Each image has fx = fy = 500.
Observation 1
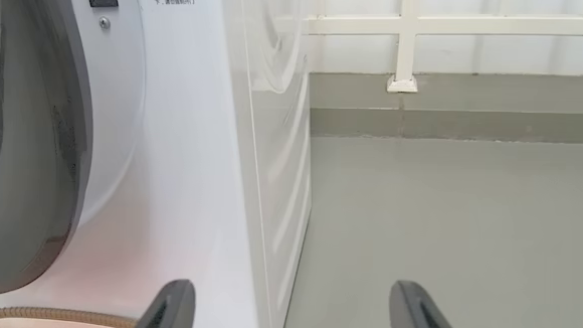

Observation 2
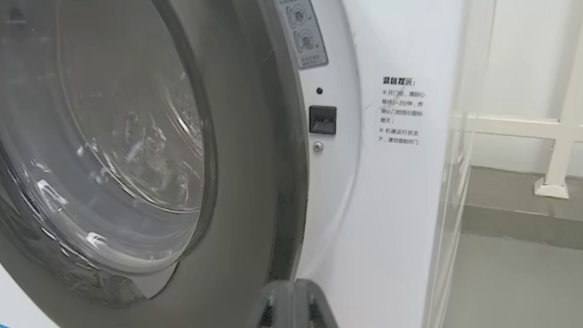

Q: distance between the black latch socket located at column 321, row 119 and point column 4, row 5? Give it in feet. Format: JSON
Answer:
{"answer_ft": 1.1}
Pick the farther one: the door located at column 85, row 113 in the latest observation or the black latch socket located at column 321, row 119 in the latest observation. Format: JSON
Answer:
{"answer": "door"}
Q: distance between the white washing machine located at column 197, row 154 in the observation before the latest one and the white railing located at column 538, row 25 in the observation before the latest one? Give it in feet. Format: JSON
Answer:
{"answer_ft": 3.7}
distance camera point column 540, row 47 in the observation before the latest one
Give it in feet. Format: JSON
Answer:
{"answer_ft": 4.7}
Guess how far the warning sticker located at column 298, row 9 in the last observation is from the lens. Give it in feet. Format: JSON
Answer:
{"answer_ft": 1.3}
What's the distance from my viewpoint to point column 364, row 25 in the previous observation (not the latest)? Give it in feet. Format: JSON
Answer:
{"answer_ft": 4.4}
